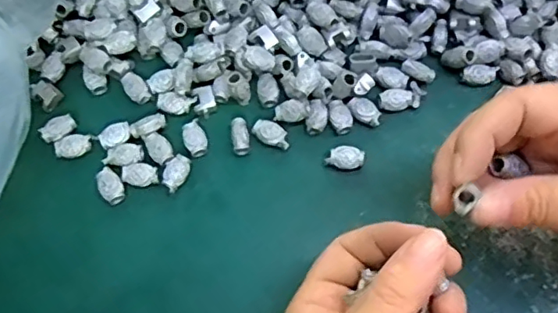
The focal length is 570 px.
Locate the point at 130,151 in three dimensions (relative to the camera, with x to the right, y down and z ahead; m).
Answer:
(-0.082, -0.003, 0.317)

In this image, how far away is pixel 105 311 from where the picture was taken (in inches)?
11.75

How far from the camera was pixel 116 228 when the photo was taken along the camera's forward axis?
308 millimetres

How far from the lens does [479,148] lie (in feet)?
0.754

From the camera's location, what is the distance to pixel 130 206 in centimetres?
31.1

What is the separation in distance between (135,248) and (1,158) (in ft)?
0.270

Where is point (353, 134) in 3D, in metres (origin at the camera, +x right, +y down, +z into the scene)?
(0.043, -0.012, 0.326)

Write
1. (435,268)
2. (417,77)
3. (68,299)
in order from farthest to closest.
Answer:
(417,77) > (68,299) > (435,268)

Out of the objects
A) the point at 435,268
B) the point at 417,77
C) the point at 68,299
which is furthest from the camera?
the point at 417,77

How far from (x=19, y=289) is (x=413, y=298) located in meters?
0.209

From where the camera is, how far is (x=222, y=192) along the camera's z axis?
31.4 centimetres

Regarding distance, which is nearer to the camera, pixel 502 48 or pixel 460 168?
pixel 460 168

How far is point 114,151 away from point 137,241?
0.052 metres

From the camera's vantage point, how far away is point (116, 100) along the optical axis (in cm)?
33.4

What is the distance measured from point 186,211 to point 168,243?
0.78 inches

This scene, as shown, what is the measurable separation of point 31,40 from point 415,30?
0.227m

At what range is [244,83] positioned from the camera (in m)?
0.324

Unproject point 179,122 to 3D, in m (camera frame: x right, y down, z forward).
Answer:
(-0.057, -0.020, 0.328)

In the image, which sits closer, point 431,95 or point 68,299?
point 68,299

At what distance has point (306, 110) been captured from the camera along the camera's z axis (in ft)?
1.047

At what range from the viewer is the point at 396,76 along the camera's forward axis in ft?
1.088

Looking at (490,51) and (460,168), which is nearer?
(460,168)

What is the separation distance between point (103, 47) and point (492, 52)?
22.3 centimetres
